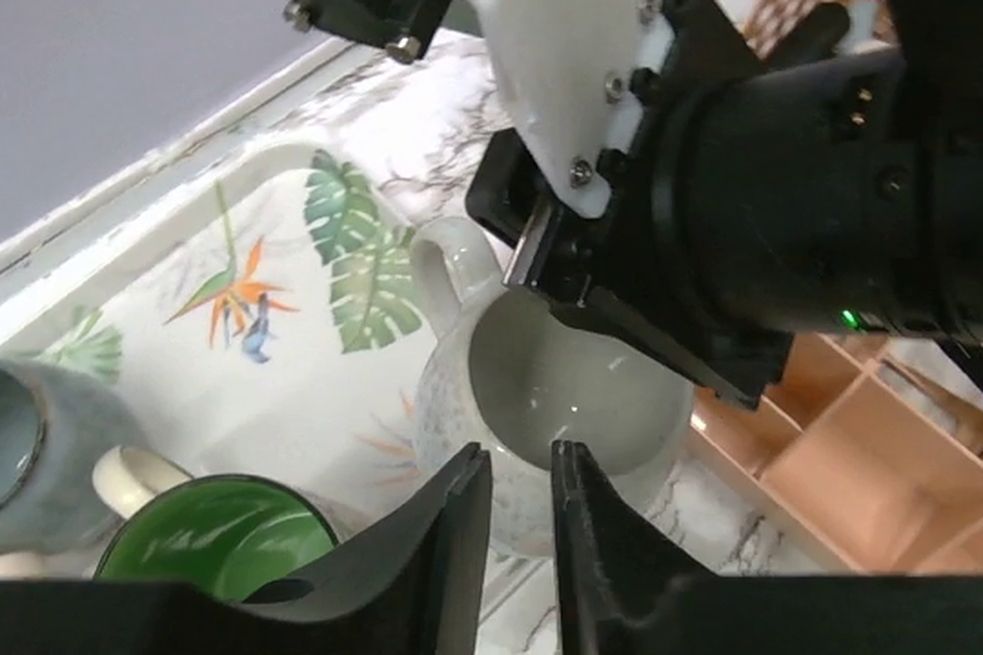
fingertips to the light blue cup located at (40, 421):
28.0 cm
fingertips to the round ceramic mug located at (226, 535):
26.9 cm
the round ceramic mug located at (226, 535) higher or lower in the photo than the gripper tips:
lower
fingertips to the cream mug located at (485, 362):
8.7 cm
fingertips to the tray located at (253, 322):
33.1 cm
